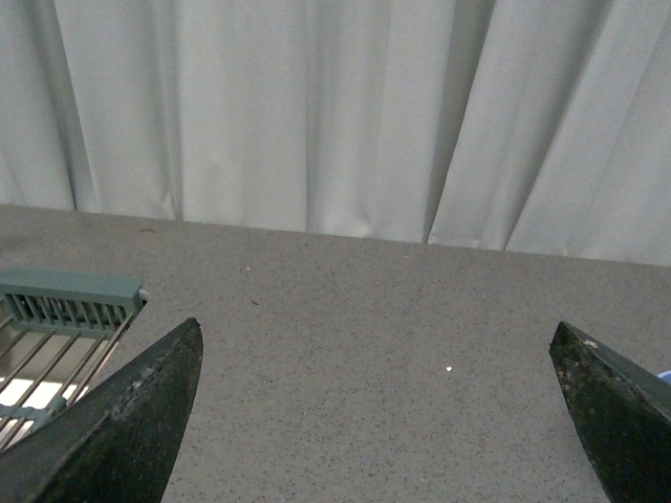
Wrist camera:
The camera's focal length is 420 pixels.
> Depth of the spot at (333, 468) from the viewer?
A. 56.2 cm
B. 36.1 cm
B
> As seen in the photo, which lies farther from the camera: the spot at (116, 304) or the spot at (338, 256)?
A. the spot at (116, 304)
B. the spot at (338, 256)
B
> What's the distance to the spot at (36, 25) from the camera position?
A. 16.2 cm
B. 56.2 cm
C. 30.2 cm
B
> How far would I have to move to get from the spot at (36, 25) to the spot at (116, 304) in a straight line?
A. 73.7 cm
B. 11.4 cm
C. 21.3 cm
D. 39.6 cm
D
